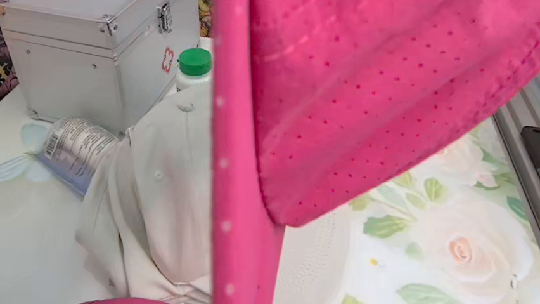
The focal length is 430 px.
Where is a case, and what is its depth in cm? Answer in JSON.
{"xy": [100, 25], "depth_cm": 47.4}
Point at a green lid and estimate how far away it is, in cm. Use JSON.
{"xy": [193, 60], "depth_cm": 51.7}
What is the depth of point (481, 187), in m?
0.517
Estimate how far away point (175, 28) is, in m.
0.633
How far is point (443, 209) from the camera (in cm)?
48.9
